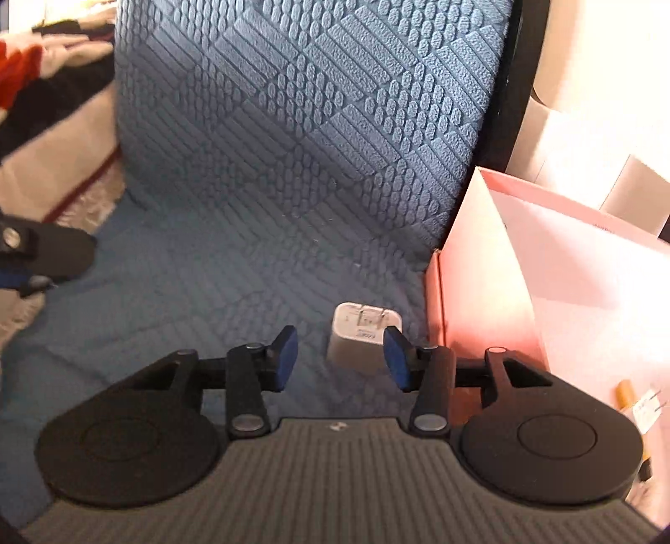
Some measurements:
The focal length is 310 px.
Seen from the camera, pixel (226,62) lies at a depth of 21 cm.
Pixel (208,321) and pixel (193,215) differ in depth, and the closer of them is pixel (208,321).
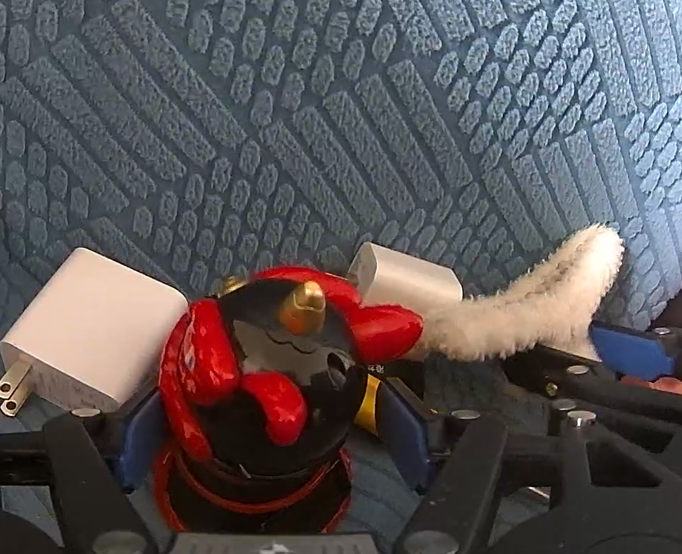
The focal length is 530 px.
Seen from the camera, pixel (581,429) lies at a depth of 10 cm.
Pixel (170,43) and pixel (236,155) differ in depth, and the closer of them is pixel (170,43).
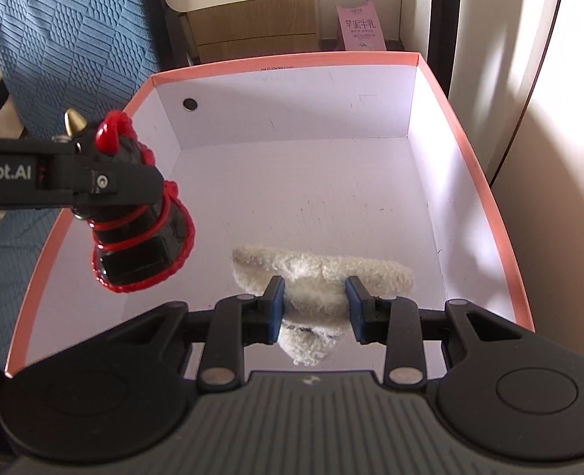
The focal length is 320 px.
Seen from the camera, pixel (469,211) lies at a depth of 19 cm.
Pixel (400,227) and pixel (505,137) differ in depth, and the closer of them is pixel (400,227).
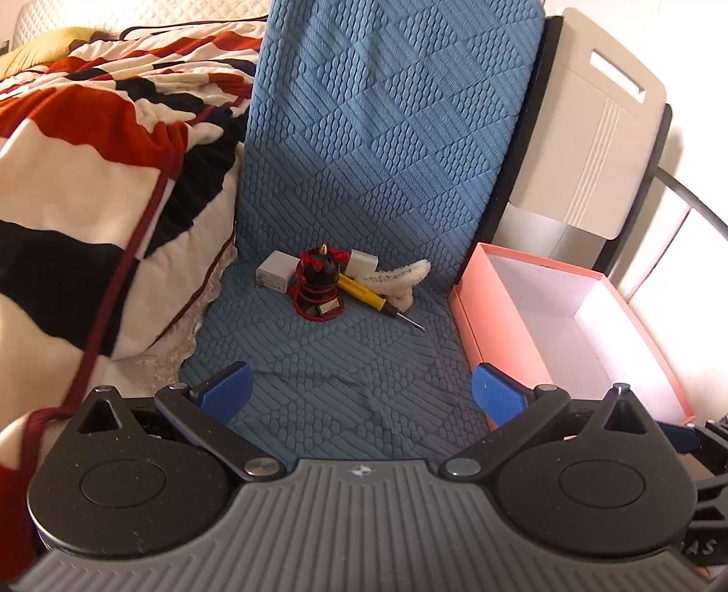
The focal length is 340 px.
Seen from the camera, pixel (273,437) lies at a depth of 30 cm.
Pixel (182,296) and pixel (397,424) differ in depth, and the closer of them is pixel (182,296).
